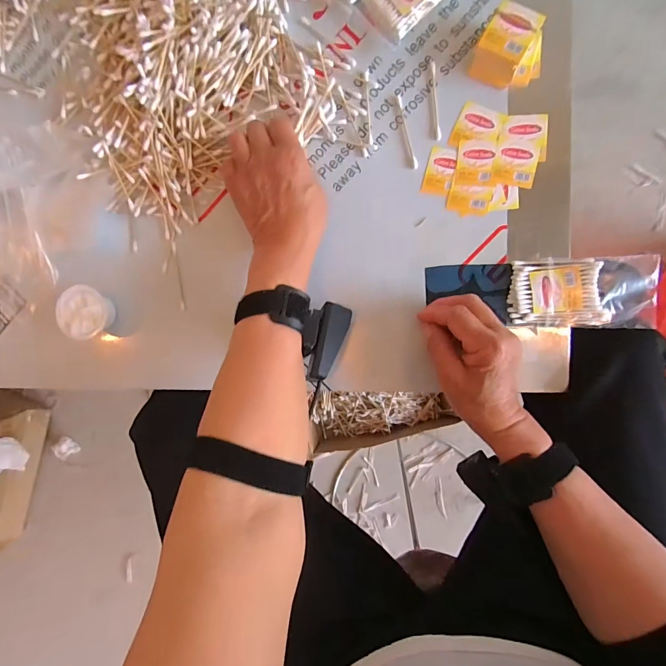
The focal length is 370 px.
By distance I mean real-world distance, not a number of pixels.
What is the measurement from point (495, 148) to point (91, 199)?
1.341 feet

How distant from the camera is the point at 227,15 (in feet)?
1.163

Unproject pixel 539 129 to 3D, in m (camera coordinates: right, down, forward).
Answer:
(0.193, -0.191, 0.349)

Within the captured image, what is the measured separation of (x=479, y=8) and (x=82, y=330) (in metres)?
0.495

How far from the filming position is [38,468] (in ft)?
2.994

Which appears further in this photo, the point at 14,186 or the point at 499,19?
the point at 14,186

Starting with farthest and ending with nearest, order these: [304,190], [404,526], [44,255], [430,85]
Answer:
[404,526] > [44,255] > [430,85] > [304,190]

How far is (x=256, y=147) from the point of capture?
0.329m

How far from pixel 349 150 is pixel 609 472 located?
389mm

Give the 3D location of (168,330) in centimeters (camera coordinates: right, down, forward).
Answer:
(-17.5, -0.3, 39.6)

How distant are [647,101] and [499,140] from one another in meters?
0.648

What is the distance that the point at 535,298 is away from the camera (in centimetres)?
34.5

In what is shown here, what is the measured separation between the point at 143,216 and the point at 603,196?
84.0 cm

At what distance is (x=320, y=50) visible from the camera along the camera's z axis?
36.6cm

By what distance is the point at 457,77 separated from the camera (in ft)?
1.165

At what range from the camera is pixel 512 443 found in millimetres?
302

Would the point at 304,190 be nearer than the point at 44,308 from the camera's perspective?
Yes

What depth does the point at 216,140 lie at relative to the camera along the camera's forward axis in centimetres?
37.3

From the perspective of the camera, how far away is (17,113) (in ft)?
1.314

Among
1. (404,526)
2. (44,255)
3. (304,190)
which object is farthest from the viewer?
(404,526)

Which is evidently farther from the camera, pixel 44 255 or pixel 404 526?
pixel 404 526

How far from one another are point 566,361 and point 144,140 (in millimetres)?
465

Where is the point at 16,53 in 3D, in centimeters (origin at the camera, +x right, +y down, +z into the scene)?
(-34.1, -30.1, 40.2)
